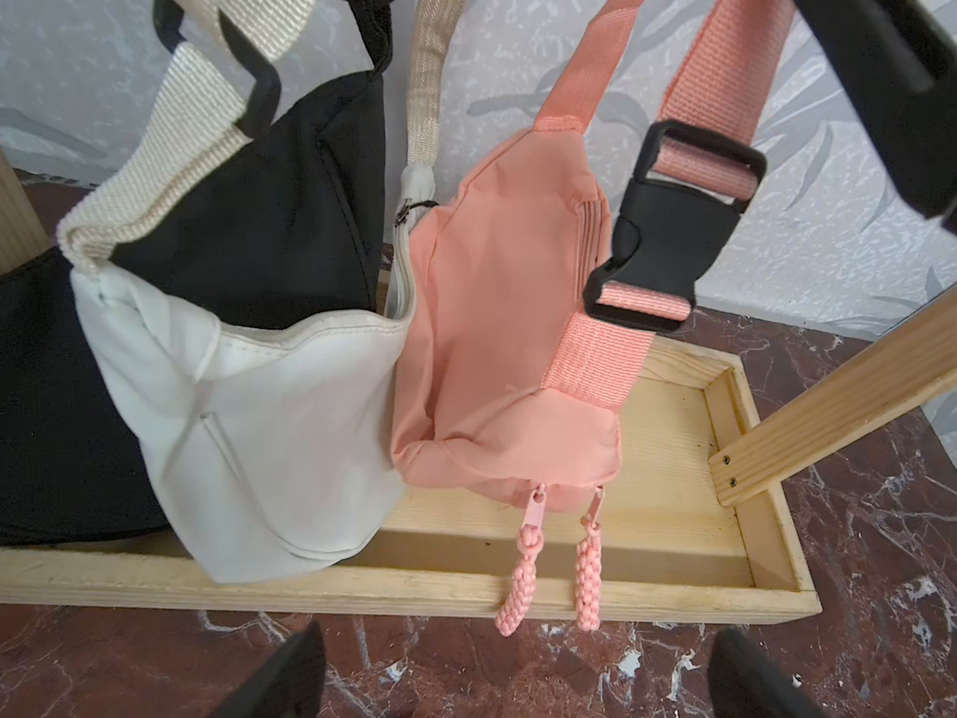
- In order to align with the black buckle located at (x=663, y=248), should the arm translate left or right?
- Right
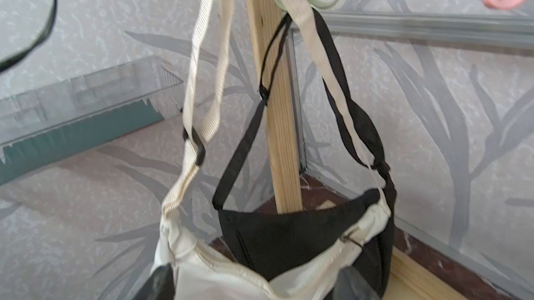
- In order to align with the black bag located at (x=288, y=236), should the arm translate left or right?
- Right
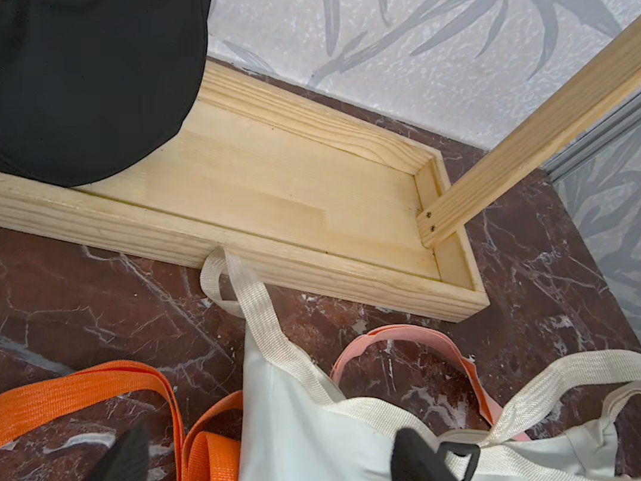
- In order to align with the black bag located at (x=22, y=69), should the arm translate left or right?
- Left
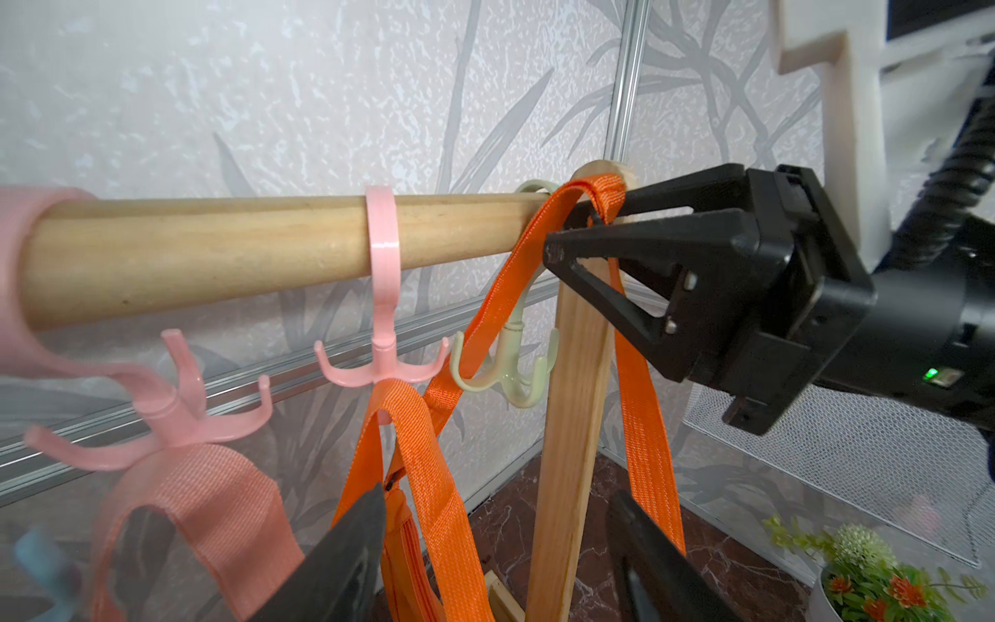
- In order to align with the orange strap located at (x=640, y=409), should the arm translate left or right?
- Right
